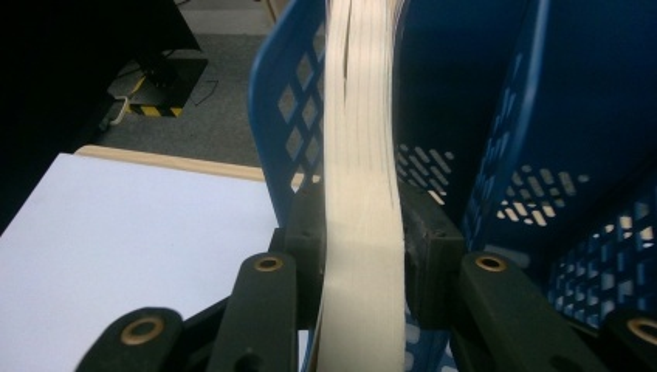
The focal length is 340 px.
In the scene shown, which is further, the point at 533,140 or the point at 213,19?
the point at 213,19

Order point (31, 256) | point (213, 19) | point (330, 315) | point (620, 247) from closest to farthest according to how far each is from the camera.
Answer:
point (330, 315) → point (620, 247) → point (31, 256) → point (213, 19)

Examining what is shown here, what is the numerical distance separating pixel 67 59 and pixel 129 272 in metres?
1.266

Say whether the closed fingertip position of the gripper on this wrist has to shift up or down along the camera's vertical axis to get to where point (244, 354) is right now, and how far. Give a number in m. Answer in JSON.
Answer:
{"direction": "down", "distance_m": 0.018}

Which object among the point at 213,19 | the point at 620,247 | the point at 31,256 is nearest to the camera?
the point at 620,247

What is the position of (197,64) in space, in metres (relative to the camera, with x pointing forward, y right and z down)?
(1.574, -0.612, -0.572)

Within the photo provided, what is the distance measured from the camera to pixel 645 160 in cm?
18.0

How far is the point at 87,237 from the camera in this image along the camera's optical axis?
44.0 centimetres

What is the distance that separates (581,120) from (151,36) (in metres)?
1.564

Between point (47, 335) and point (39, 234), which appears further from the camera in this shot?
point (39, 234)

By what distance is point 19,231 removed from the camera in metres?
0.469

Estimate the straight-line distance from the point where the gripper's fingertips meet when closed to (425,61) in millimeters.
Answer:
107

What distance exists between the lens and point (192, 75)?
1543 mm

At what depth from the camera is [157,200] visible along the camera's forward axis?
0.446 meters

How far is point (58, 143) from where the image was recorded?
123.3 cm

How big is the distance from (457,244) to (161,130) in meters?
1.567

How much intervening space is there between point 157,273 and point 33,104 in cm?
116.1

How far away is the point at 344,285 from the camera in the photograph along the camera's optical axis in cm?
7.7

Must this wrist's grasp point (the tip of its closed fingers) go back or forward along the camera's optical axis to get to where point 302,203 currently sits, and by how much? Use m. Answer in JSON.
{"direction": "back", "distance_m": 0.020}

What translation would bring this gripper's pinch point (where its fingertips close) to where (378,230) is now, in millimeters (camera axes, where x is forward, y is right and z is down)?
(-33, 3, 4)

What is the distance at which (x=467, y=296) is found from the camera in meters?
0.067

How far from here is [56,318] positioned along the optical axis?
0.394 meters

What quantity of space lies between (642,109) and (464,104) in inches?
3.09

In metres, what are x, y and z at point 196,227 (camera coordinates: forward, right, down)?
(0.415, -0.163, 0.050)

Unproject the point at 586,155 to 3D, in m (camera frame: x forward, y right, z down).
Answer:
(0.193, 0.149, -0.018)

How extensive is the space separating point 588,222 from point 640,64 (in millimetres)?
138

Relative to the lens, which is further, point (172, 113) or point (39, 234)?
point (172, 113)
